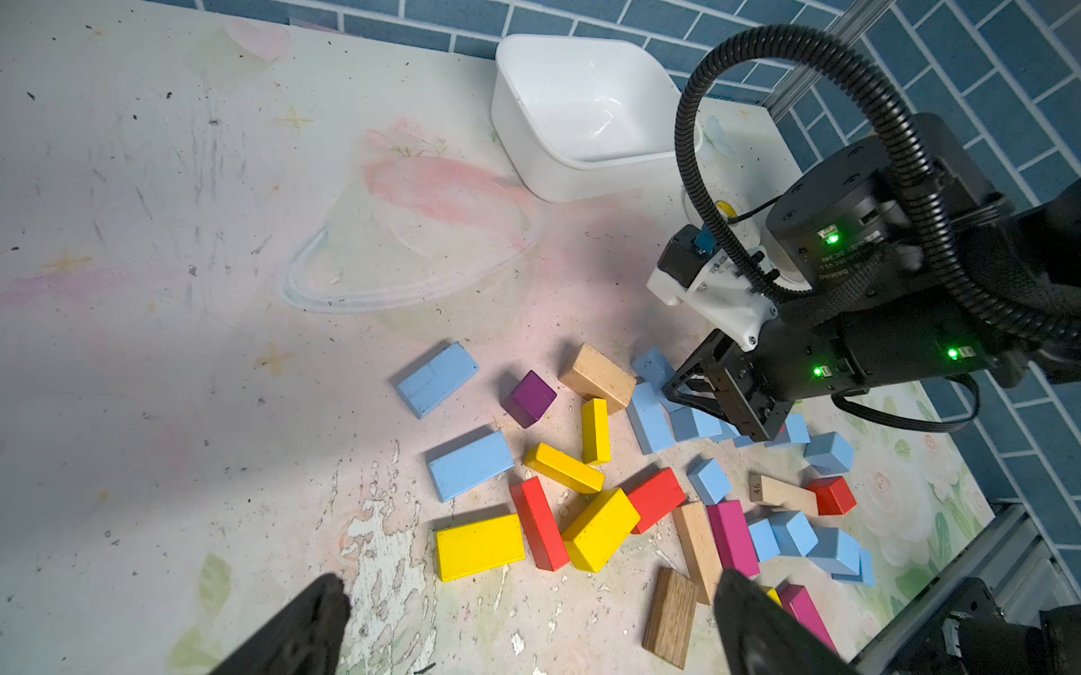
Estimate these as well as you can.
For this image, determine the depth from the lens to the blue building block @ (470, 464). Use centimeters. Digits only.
28.2
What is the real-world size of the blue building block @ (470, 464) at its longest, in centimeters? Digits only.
5.9
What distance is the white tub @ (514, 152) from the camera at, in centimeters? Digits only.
40.1
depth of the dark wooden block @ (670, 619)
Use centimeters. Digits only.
29.6
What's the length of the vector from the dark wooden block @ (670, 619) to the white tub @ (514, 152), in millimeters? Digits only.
428
